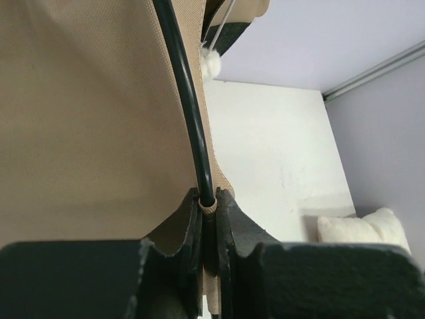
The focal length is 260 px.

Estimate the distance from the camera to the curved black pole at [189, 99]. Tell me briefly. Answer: Depth: 4.1 in.
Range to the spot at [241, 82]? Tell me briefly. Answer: Approximately 26.9 in.
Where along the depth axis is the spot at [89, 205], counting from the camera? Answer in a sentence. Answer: The camera is 7.0 in from the spot at [89, 205].
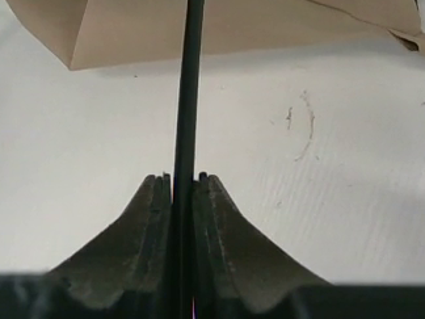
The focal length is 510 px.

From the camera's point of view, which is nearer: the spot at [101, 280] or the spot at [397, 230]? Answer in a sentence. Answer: The closer one is the spot at [101, 280].
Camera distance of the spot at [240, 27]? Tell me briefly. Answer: Depth: 12.4 in.
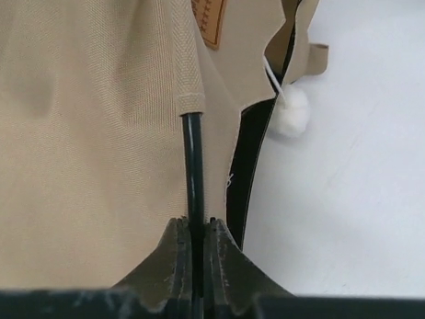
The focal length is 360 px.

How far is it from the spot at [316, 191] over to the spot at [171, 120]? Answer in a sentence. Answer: That's roughly 10.1 in.
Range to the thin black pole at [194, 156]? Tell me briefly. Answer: About 4.7 in.
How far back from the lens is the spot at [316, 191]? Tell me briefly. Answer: Looks like 14.4 in.
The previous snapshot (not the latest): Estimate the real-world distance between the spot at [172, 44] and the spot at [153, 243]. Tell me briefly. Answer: Around 11.2 in.
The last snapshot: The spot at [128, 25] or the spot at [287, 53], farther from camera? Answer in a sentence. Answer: The spot at [287, 53] is more distant.
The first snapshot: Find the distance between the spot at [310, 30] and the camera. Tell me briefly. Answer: Around 20.3 in.
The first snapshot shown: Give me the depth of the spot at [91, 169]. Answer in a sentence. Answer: Its depth is about 6.6 in.
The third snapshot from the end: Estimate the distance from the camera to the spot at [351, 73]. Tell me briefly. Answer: Maybe 30.8 in.
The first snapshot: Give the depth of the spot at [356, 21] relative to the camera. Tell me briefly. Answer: Around 20.4 in.
